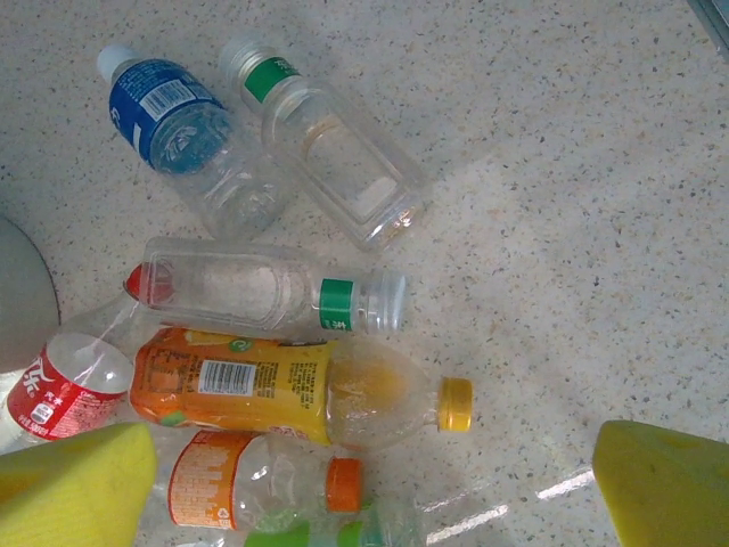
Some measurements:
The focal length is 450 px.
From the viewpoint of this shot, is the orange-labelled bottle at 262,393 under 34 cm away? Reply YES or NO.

YES

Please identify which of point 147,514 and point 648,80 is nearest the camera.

point 648,80

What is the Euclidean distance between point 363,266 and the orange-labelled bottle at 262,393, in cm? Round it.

11 cm

